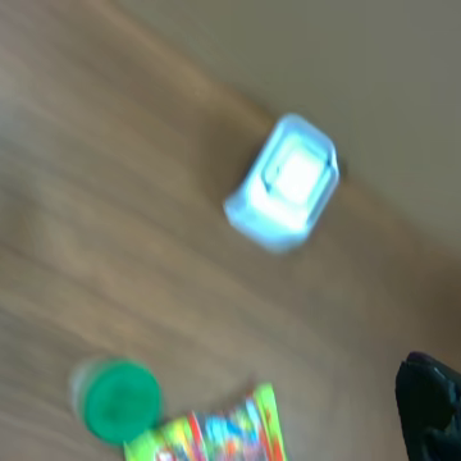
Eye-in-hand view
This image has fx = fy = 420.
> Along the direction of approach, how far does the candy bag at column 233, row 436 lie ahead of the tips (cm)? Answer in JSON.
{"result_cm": 23.4}
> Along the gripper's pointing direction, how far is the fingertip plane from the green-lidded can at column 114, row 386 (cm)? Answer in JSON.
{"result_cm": 19.1}
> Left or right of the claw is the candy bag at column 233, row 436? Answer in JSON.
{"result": "right"}
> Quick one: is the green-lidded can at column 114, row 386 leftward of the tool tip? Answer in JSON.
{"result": true}
